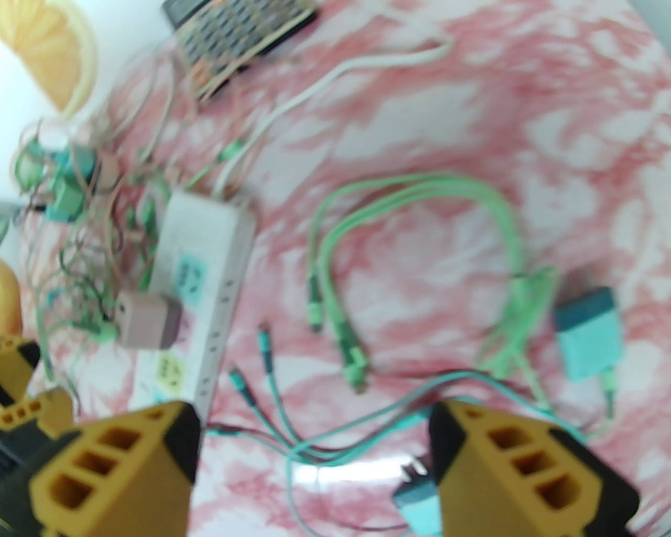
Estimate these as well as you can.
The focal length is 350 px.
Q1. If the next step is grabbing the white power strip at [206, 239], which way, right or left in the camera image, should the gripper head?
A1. Left.

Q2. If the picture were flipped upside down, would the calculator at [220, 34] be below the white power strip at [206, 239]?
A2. Yes.

